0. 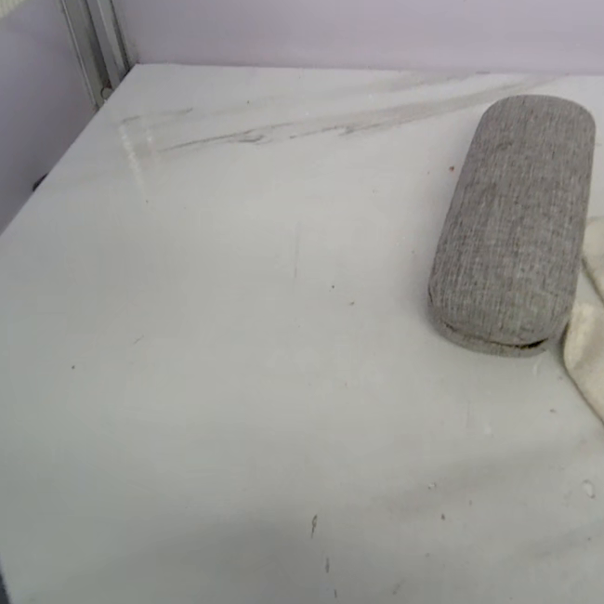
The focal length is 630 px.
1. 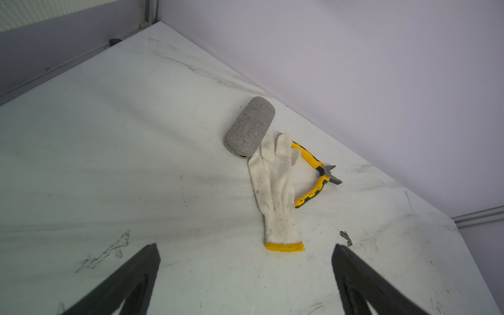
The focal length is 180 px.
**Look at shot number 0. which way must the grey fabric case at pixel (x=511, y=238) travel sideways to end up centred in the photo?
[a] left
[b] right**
a

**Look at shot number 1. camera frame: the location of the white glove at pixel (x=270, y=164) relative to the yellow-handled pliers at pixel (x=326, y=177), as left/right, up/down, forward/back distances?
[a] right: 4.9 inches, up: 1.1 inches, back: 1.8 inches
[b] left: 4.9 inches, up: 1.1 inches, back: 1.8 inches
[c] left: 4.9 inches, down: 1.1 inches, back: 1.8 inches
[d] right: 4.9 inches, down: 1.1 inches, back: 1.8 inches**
b

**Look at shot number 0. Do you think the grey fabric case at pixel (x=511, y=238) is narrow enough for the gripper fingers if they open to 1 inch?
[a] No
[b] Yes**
a

